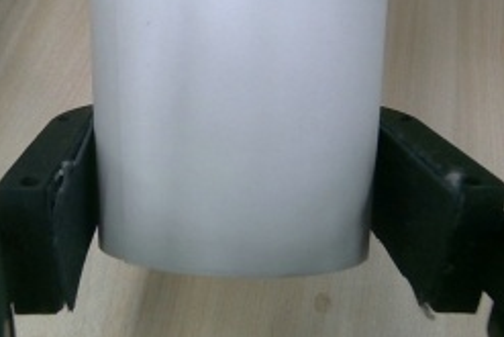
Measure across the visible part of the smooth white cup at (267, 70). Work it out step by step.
Actual size ≈ 4.9 cm
Edges: (94, 70), (382, 70)
Size in the image = 382 − 94 = 288 px
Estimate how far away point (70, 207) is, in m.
0.073
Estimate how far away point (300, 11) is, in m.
0.065
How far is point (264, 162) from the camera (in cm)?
6.8
